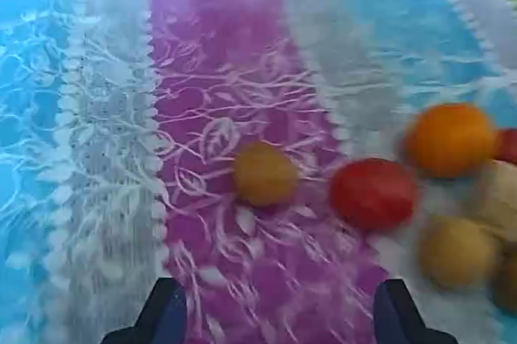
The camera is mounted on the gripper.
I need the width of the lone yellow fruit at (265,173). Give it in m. 0.025 meters
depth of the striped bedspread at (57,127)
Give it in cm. 16.8 centimeters
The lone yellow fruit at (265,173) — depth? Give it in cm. 16.0 centimeters
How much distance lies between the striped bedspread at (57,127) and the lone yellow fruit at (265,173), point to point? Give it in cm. 8.6 centimeters
